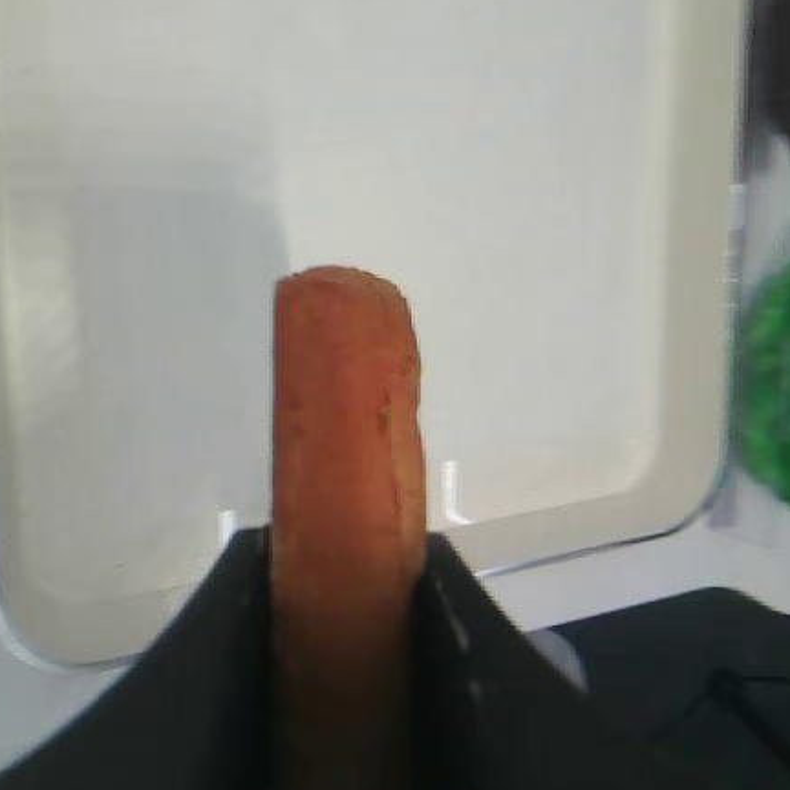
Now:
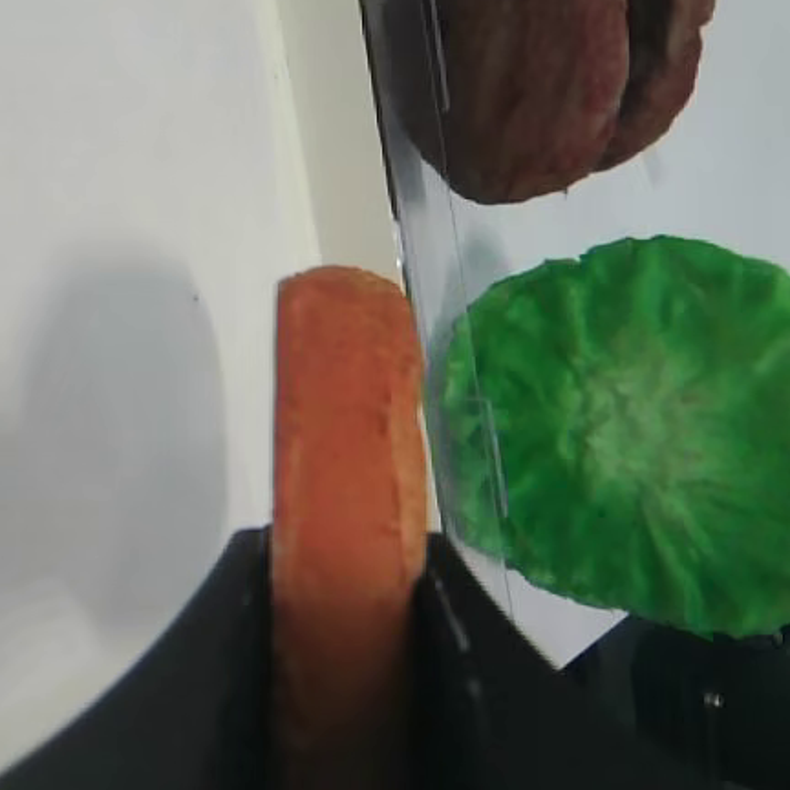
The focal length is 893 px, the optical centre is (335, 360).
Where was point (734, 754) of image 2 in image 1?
out of view
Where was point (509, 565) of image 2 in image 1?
[782, 498]
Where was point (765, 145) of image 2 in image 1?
out of view
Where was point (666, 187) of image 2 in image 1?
out of view
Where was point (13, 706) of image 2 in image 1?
hidden
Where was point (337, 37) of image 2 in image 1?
[721, 21]
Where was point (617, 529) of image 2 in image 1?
out of view
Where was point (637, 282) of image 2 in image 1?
out of view
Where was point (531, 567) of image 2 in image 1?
out of view
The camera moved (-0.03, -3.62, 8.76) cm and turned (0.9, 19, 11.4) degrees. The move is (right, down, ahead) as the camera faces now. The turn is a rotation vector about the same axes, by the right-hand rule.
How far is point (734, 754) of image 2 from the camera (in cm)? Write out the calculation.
Match in image 1: out of view, so can't triangulate
Depth by eye ≈ 41.0 cm
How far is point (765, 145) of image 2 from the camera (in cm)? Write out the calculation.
Match in image 1: out of view, so can't triangulate
Depth by eye ≈ 48.9 cm
